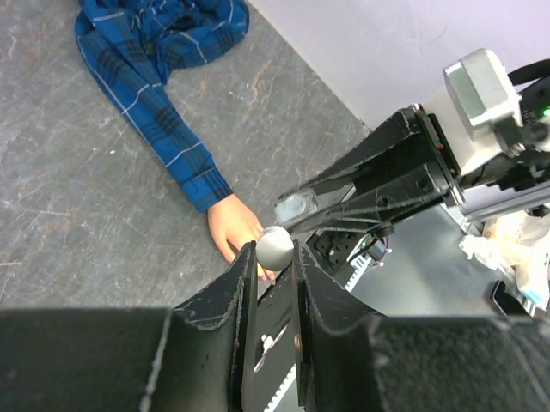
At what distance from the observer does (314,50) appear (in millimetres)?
837

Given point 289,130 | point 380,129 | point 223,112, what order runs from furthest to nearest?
point 289,130 > point 223,112 > point 380,129

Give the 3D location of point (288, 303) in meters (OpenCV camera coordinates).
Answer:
(0.015, 0.173, 0.604)

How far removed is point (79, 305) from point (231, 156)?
35.3 cm

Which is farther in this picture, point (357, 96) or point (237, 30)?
point (357, 96)

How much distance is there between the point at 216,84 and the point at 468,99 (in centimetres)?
58.5

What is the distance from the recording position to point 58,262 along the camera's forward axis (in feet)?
1.574

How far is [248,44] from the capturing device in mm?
759

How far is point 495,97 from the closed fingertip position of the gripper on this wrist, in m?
0.146

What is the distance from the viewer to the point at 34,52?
55.8 cm

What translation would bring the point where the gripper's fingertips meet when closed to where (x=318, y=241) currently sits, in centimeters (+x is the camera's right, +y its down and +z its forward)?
(7.7, 4.9, 51.5)

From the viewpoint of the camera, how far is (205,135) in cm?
64.3

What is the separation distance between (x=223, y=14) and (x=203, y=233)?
47.0cm

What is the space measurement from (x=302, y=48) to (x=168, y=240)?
1.948 ft

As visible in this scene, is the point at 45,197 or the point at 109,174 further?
the point at 109,174

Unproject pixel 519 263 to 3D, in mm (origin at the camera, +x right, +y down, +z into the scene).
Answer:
(622, 148, 865)

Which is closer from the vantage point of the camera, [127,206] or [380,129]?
[380,129]

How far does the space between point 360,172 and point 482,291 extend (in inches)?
28.72

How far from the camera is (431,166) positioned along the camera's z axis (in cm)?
22.8

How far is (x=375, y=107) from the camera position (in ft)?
2.766

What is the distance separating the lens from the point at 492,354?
0.106 feet

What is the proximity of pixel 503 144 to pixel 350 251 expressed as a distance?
0.506 metres

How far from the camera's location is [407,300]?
718 millimetres

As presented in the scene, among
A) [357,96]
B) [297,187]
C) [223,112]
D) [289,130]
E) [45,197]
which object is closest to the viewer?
[297,187]

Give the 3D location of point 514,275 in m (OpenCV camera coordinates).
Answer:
(0.623, 0.181, 0.886)

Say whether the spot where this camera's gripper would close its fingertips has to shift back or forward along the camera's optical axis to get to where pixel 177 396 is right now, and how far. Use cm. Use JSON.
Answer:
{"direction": "back", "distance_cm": 11.0}

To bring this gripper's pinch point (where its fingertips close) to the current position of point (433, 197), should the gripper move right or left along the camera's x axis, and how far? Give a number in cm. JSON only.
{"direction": "right", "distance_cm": 10.8}
